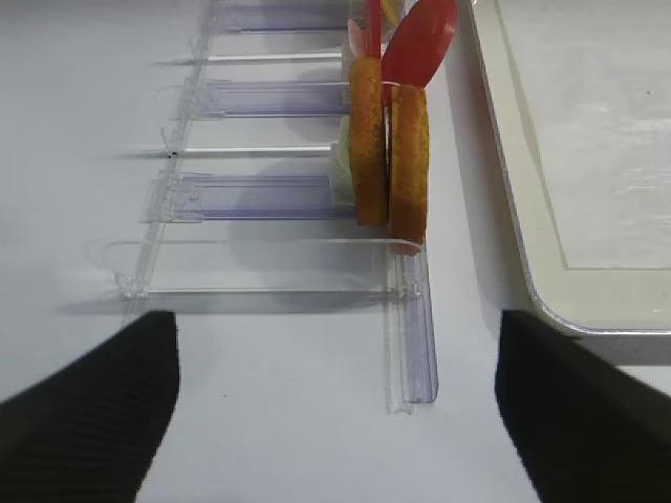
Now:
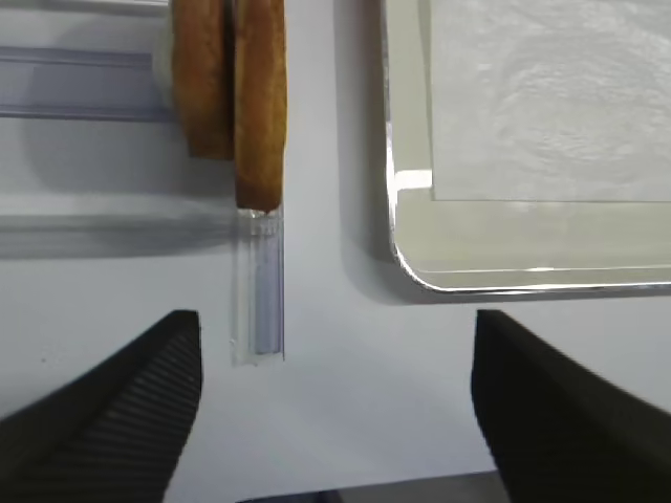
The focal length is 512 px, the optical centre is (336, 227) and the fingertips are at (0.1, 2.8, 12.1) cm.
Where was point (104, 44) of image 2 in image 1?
[291, 173]
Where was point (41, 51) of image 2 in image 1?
[248, 180]
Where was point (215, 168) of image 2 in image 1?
[368, 251]
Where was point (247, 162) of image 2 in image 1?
[401, 183]
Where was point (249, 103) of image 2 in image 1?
[402, 138]
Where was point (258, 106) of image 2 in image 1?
[409, 137]
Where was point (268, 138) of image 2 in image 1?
[417, 161]
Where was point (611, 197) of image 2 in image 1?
out of view
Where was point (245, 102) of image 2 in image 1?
[400, 138]
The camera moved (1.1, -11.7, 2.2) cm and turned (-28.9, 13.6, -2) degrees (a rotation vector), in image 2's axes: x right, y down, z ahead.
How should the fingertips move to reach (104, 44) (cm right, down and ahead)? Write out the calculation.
Match in image 1: (291, 173)
Lens distortion: small
With the camera's turn undone = (291, 173) rotated by (28.9, -13.6, 2) degrees = (144, -150)
Disparity in y = -150 - 44 = -194 px
Pixels from centre = -150 - 227 = -377 px
Depth = (focal length * move down - pixels from centre * move ahead) / disparity = (512 * (-11.7) - (-377) * 2.2) / (-194) = (-5990.4 - (-829.4)) / (-194) = -5161 / (-194) = 26.6 cm
Right of the camera: about -11.9 cm
Down from the camera: about -9.4 cm
Offset = (right, down, depth) - fingertips = (-11.9, -9.4, 26.6) - (0.1, 2.8, 12.1) = (-12.0, -12.2, 14.5) cm
Would closing now pinch that exact spot? no
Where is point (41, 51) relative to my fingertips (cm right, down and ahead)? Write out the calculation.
Match in image 1: (248, 180)
Lens distortion: small
With the camera's turn undone = (248, 180) rotated by (28.9, -13.6, 2) degrees = (85, -147)
Disparity in y = -147 - 51 = -198 px
Pixels from centre = -147 - 227 = -374 px
Depth = (focal length * move down - pixels from centre * move ahead) / disparity = (512 * (-11.7) - (-374) * 2.2) / (-198) = (-5990.4 - (-822.8)) / (-198) = -5167.6 / (-198) = 26.1 cm
Right of the camera: about -14.9 cm
Down from the camera: about -8.9 cm
Offset = (right, down, depth) - fingertips = (-14.9, -8.9, 26.1) - (0.1, 2.8, 12.1) = (-15.0, -11.7, 14.0) cm
Would closing now pinch that exact spot? no
